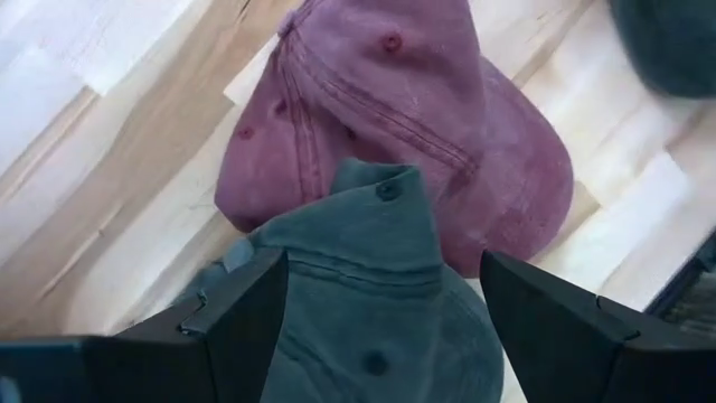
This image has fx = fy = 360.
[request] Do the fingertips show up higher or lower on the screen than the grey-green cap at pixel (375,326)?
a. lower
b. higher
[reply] b.
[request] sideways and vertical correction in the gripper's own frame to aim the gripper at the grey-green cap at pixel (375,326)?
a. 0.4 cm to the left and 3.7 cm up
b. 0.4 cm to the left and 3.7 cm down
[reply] b.
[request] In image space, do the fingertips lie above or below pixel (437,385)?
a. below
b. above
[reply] b.
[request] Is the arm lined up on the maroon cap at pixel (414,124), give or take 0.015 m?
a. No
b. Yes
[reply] a.
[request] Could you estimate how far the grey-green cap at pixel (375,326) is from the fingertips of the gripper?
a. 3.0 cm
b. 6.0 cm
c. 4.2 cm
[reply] c.
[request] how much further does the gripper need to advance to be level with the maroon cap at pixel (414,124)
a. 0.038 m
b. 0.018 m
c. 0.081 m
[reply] c.
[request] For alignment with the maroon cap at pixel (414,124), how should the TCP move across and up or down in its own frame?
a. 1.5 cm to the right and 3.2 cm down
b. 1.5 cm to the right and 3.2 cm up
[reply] b.
